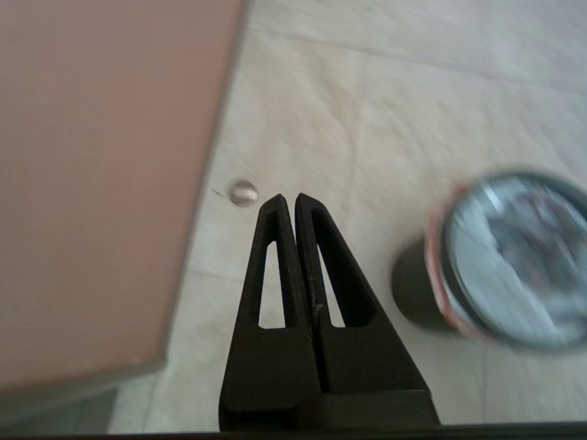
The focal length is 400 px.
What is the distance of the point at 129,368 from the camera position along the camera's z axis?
1.702ft

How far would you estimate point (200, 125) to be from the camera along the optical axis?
0.765m

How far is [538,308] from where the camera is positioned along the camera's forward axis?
0.565 m

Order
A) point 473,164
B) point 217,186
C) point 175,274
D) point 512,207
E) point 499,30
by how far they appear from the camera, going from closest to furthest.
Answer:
point 512,207 → point 175,274 → point 217,186 → point 473,164 → point 499,30

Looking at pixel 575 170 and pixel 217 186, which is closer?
pixel 217 186

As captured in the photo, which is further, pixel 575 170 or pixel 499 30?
pixel 499 30

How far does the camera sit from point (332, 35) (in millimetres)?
993

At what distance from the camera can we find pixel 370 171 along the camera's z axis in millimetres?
886

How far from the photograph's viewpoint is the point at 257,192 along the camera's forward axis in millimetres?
835

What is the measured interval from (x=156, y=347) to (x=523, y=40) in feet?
3.733

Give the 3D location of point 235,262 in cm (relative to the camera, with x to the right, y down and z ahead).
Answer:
(-11.9, 8.4, 78.8)

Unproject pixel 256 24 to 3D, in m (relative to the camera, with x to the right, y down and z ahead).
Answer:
(-0.094, -0.480, 0.971)

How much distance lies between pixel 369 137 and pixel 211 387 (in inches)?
24.45

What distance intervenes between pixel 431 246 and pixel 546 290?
19.8 cm

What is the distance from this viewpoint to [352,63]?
0.975 metres

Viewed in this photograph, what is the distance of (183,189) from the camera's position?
70.2 centimetres

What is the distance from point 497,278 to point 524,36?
2.632 ft

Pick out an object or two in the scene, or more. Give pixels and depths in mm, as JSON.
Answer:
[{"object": "bin", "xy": [527, 259], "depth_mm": 659}]
